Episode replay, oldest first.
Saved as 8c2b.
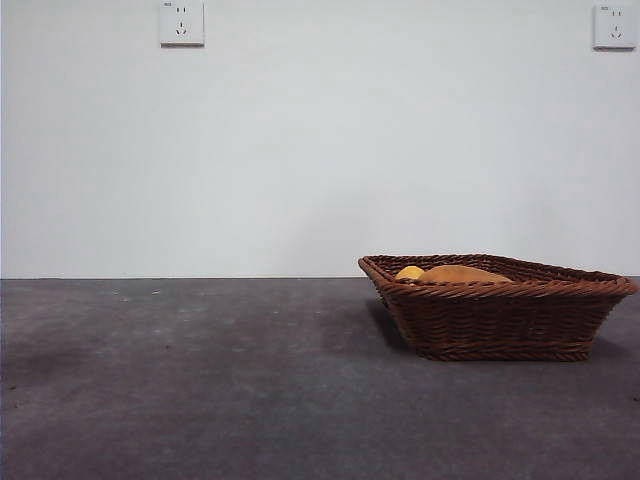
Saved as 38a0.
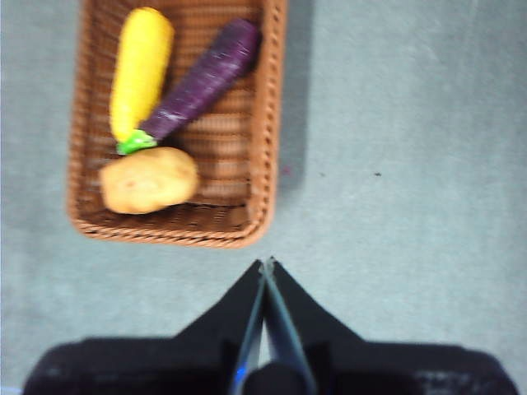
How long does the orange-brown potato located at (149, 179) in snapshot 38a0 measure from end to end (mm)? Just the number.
91
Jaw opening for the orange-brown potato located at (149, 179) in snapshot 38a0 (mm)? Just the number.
55
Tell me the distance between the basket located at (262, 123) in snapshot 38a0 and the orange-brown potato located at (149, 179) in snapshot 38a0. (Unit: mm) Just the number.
109
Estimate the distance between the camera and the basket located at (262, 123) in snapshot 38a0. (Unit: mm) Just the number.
323
